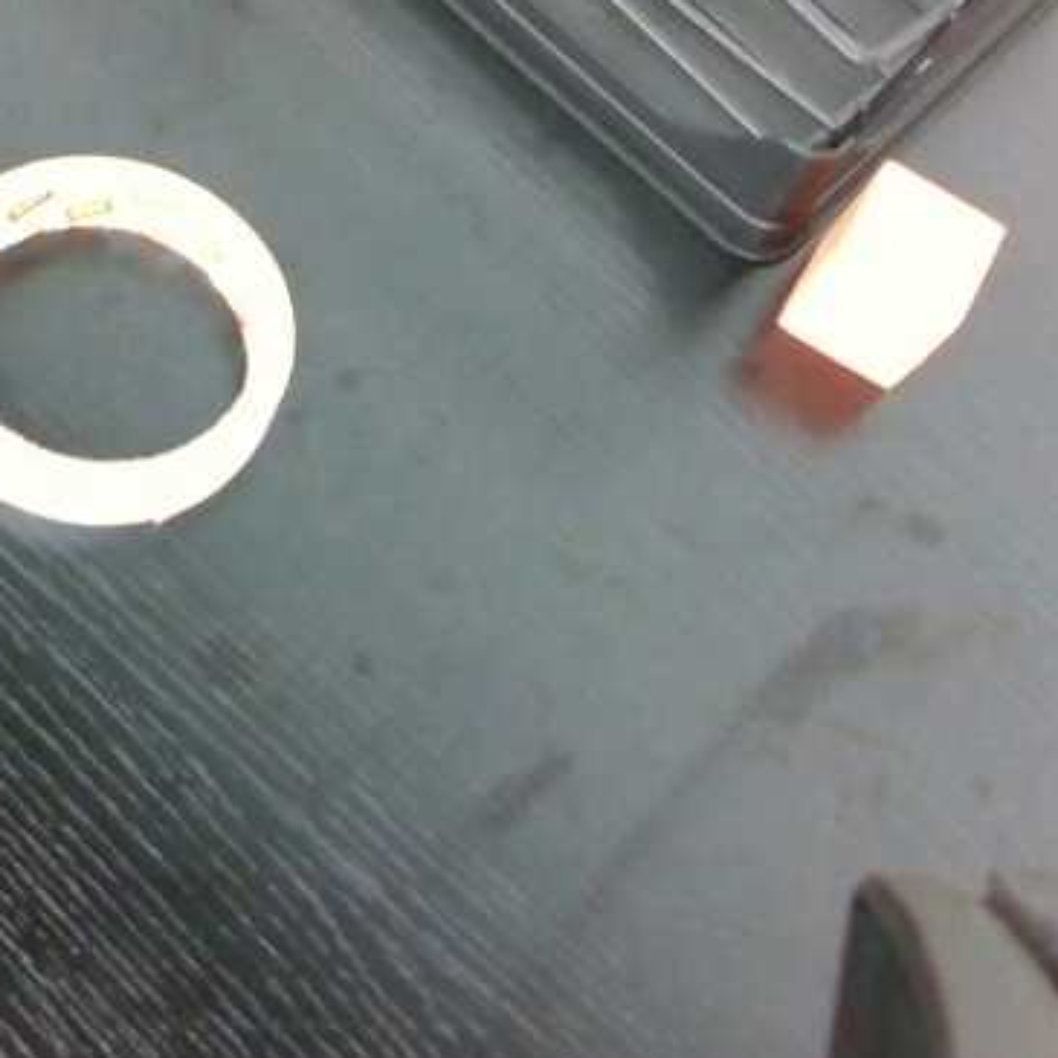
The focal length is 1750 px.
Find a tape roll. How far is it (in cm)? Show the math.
Location: (100, 343)
Endpoints: (101, 157), (101, 526)
Size in the image = 526 - 157 = 369 px
True size ≈ 9.8 cm
Depth = focal length * true size / size in the image = 1750 * 9.8 / 369 = 46.5 cm
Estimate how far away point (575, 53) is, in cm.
48.3
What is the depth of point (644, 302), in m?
0.48
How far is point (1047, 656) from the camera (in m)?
0.46
